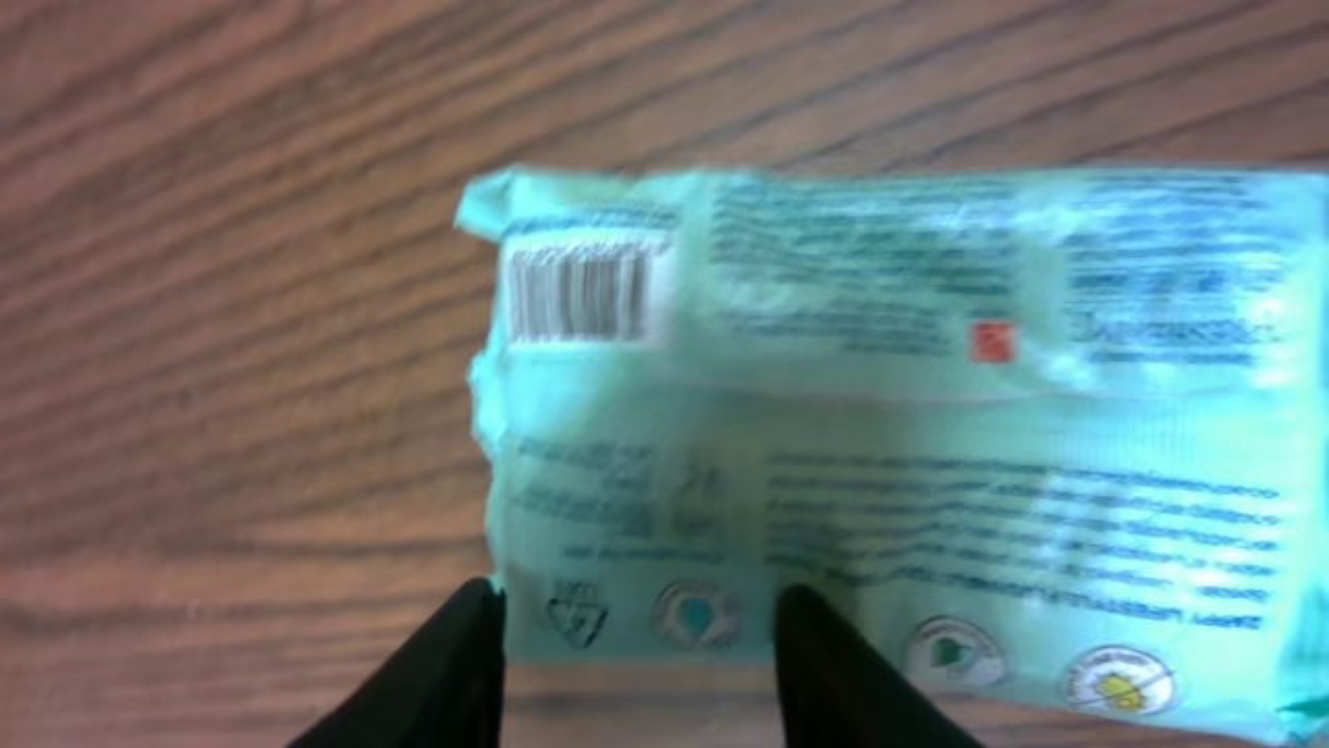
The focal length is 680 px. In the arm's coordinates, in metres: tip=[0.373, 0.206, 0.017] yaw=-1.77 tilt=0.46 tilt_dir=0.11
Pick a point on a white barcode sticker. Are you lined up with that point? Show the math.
White barcode sticker: pixel (584, 283)
Where the gripper would land: (667, 594)
Gap right in the image ≈ -0.013 m
Gap up in the image ≈ 0.048 m
Image right, in the arm's axes = (cos(yaw), sin(yaw)) = (cos(-1.77), sin(-1.77)) = (-0.198, -0.980)
Image up, in the arm's axes = (-sin(yaw), cos(yaw)) = (0.980, -0.198)
Move = gap right × image right + gap up × image up = -0.013 × (-0.198, -0.980) + 0.048 × (0.980, -0.198) = (0.050, 0.003) m
Goal = tip + move = (0.373, 0.206) + (0.050, 0.003) = (0.423, 0.209) m
Length of the move = √(0.050² + 0.003²) = 0.050 m
Lined up (within 0.02 m)? 0.050 ≥ 0.02, so no
